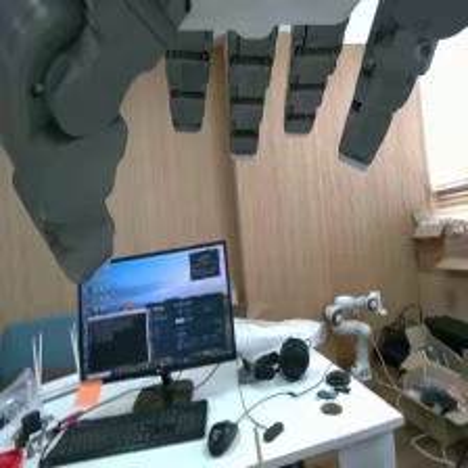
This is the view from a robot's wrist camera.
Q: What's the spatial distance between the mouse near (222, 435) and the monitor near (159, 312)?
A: It comes to 16 in.
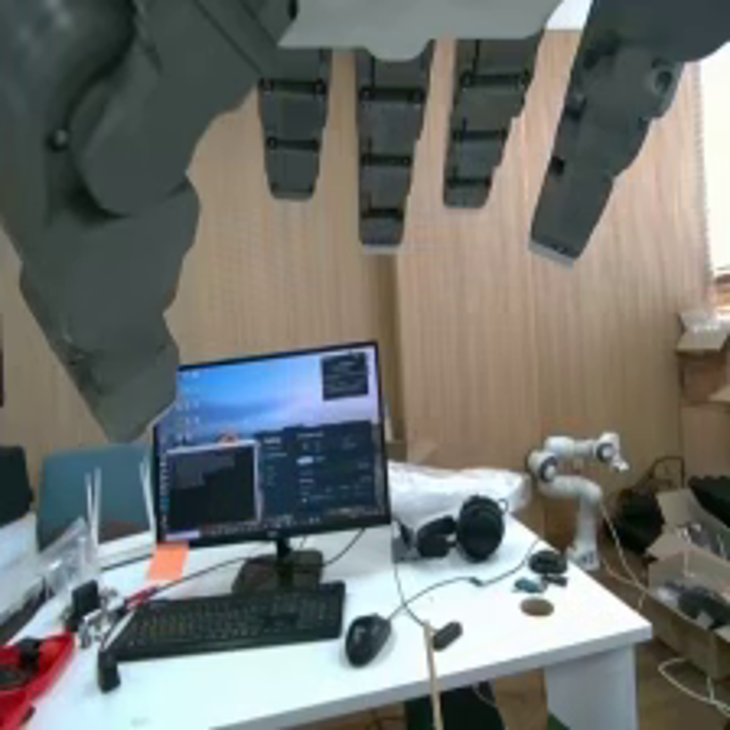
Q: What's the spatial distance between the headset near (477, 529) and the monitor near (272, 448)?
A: It comes to 19 in.
